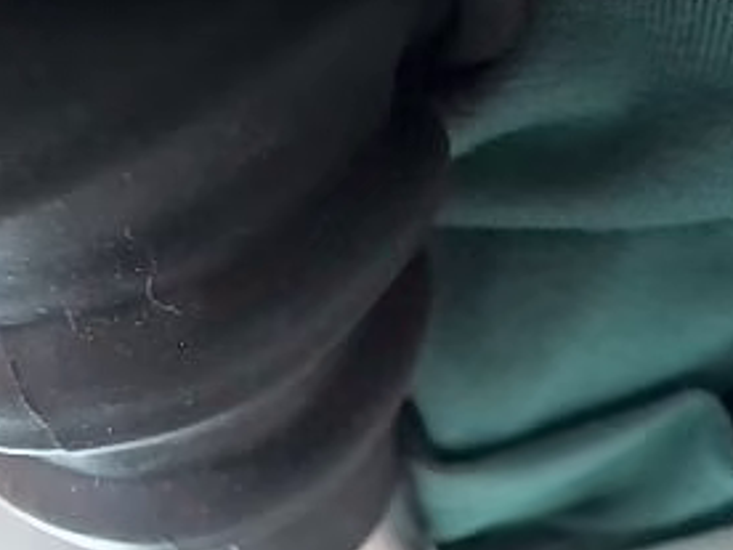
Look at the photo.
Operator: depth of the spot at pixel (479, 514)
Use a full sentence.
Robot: The range from the camera to the spot at pixel (479, 514) is 8.7 centimetres.
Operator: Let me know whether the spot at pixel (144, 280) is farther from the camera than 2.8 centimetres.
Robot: yes
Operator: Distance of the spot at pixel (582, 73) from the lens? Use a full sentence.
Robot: The spot at pixel (582, 73) is at a depth of 6.3 centimetres.
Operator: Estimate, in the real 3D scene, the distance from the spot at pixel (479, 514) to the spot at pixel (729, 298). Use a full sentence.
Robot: The spot at pixel (479, 514) and the spot at pixel (729, 298) are 3.5 centimetres apart.
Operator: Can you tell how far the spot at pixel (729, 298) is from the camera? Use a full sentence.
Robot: The spot at pixel (729, 298) appears at a camera distance of 7.6 centimetres.
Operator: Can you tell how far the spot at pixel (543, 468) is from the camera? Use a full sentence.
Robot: From where the picture was taken, the spot at pixel (543, 468) is about 8.3 centimetres away.
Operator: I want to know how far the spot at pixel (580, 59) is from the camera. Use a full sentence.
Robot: The camera is separated from the spot at pixel (580, 59) by 6.2 centimetres.
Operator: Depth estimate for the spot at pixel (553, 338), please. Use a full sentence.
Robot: The spot at pixel (553, 338) sits 7.8 centimetres from the camera.
